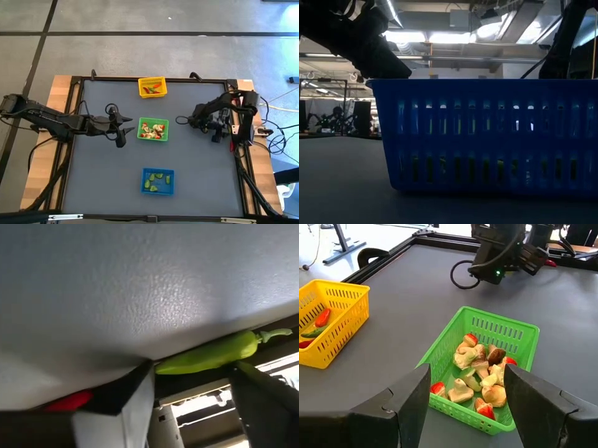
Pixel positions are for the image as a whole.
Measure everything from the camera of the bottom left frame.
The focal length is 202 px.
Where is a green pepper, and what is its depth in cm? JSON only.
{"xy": [212, 354], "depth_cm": 10.9}
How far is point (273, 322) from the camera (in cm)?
11.4
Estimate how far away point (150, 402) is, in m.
0.09
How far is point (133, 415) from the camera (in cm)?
6.5
